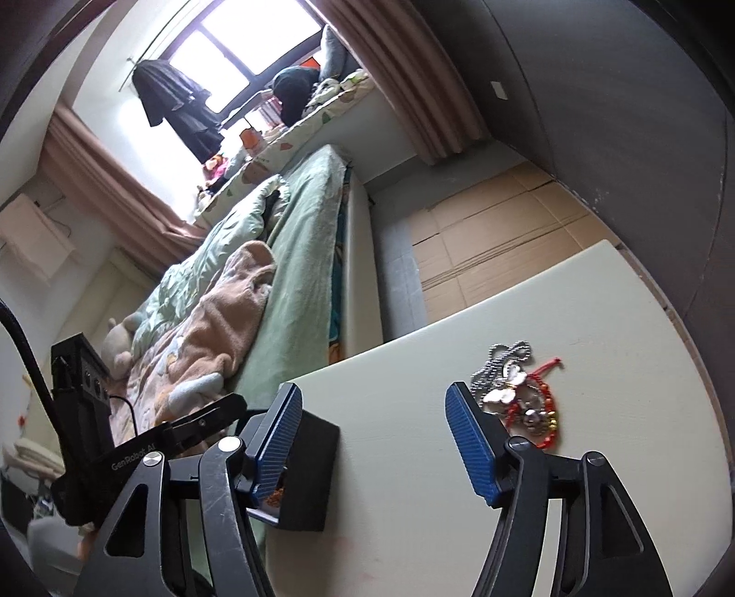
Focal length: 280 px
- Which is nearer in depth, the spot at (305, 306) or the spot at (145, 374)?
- the spot at (305, 306)
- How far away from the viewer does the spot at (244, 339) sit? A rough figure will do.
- 47 centimeters
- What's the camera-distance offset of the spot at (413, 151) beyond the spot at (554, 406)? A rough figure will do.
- 126 centimeters
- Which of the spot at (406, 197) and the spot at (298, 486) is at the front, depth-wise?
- the spot at (298, 486)
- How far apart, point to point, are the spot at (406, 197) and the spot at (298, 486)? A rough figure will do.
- 143 centimeters
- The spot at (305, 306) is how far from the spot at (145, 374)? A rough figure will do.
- 72 centimeters
